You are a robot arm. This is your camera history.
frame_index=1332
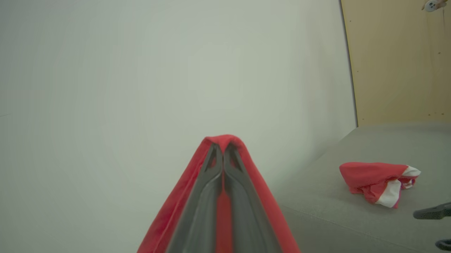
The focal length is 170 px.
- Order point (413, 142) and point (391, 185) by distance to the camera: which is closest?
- point (391, 185)
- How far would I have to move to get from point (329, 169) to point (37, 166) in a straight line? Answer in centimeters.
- around 91.4 centimeters
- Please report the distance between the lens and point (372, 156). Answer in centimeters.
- around 68.6 centimeters
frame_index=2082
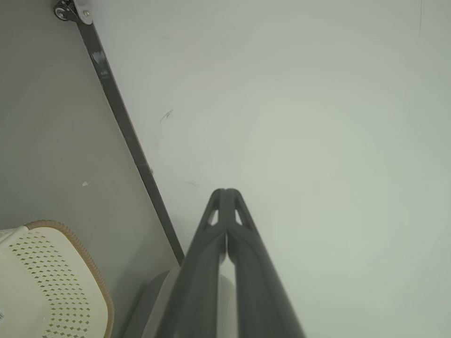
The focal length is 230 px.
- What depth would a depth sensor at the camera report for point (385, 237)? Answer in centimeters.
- around 80.0 centimeters
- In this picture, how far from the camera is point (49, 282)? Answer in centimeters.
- around 45.7 centimeters
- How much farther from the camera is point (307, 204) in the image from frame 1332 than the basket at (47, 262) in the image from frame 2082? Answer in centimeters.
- 12.7 centimeters
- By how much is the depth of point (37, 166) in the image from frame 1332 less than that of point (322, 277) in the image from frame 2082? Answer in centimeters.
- 63.6 centimeters
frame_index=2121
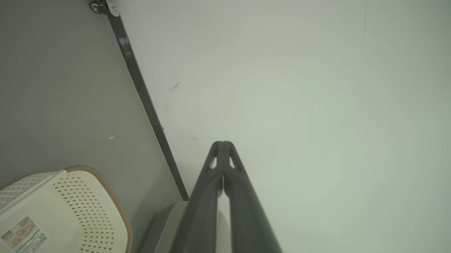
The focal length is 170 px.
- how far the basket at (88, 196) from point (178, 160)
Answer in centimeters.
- around 57.4 centimeters
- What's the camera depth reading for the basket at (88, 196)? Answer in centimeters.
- around 41.6 centimeters
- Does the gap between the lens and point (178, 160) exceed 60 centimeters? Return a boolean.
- true
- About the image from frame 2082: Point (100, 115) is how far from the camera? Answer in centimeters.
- around 72.0 centimeters
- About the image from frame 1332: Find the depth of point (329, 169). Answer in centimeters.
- around 68.5 centimeters
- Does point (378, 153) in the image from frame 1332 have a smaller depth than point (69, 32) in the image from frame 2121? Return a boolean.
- false
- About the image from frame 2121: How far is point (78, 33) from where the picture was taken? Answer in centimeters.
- around 49.7 centimeters
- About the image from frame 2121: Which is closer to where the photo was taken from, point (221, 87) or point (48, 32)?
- point (48, 32)
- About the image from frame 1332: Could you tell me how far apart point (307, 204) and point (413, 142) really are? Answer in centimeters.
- around 59.5 centimeters
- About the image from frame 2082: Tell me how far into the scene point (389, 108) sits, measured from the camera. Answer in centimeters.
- around 59.9 centimeters
